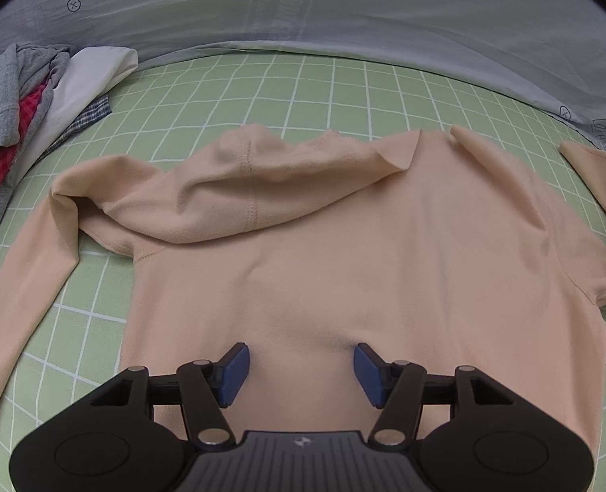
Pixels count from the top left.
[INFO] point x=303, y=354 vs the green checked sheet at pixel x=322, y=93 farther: The green checked sheet at pixel x=322, y=93
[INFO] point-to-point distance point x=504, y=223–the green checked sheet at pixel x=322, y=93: 21.3 cm
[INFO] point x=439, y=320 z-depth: 16.2 cm
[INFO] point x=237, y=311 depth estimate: 16.9 cm
